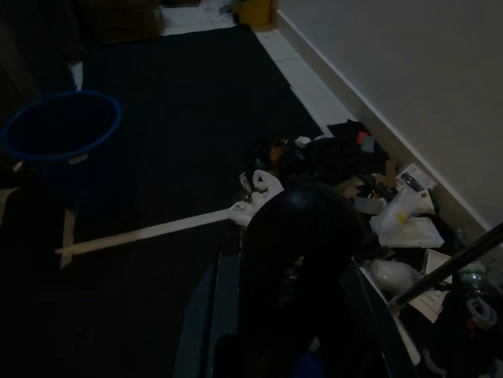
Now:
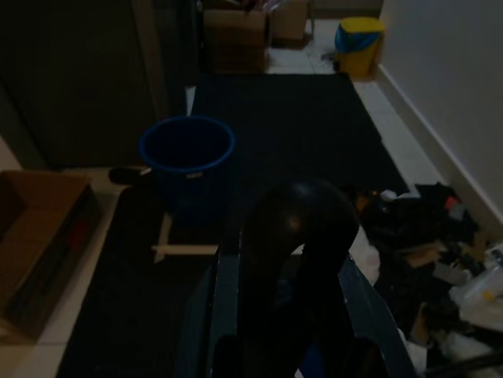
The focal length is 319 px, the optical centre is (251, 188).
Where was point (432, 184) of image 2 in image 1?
[343, 122]
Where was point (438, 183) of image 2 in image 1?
[349, 120]
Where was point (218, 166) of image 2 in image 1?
[107, 144]
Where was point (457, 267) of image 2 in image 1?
[373, 197]
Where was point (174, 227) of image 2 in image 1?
[79, 223]
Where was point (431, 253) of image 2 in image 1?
[349, 189]
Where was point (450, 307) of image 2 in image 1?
[371, 236]
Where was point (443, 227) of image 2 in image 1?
[356, 162]
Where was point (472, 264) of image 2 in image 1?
[386, 191]
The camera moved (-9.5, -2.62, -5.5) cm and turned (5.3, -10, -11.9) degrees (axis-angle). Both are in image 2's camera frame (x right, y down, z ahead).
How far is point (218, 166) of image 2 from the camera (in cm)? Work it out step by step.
In image 1: (107, 144)
Lens distortion: small
Without the rotation = (107, 144) rotated by (-5.3, 10, 11.9) degrees = (179, 154)
Parallax in x = 179 - 218 = -39 px
Pixels from centre = 179 - 251 = -72 px
Depth = (focal length × move right - pixels from centre × move ahead) / parallax = (319 × (-9.5) - (-72) × (-5.5)) / (-39) = (-3030.5 - 396) / (-39) = -3426.5 / (-39) = 87.9 cm
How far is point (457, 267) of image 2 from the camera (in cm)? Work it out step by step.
In image 1: (373, 197)
Lens distortion: small
Without the rotation = (373, 197) rotated by (-5.3, 10, 11.9) degrees = (435, 262)
Parallax in x = 435 - 457 = -22 px
Pixels from centre = 435 - 251 = 184 px
Depth = (focal length × move right - pixels from centre × move ahead) / parallax = (319 × (-9.5) - 184 × (-5.5)) / (-22) = (-3030.5 - (-1012)) / (-22) = -2018.5 / (-22) = 91.8 cm
